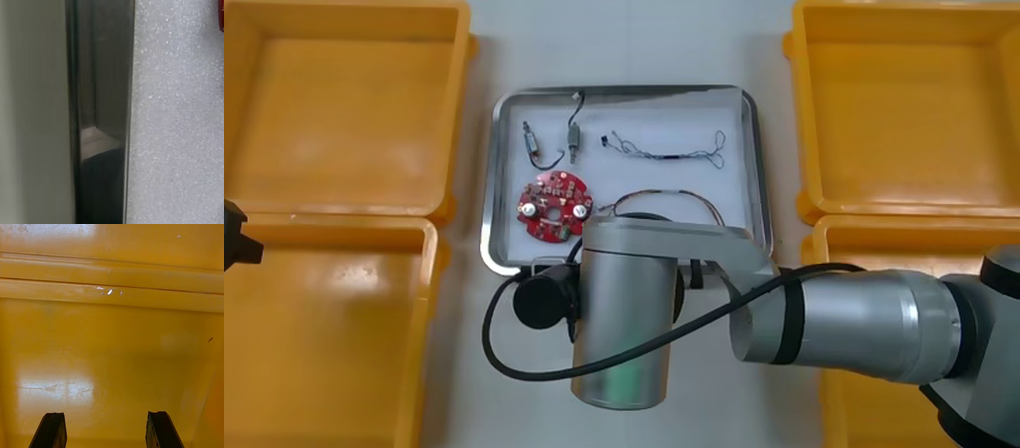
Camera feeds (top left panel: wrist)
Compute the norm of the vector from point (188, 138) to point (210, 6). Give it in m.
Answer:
0.046 m
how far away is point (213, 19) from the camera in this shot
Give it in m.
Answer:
0.107 m
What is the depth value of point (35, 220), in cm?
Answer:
11.0 cm
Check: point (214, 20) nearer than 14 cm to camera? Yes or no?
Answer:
Yes
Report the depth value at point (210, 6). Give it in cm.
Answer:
10.5 cm
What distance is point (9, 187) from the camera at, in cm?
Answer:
10.3 cm
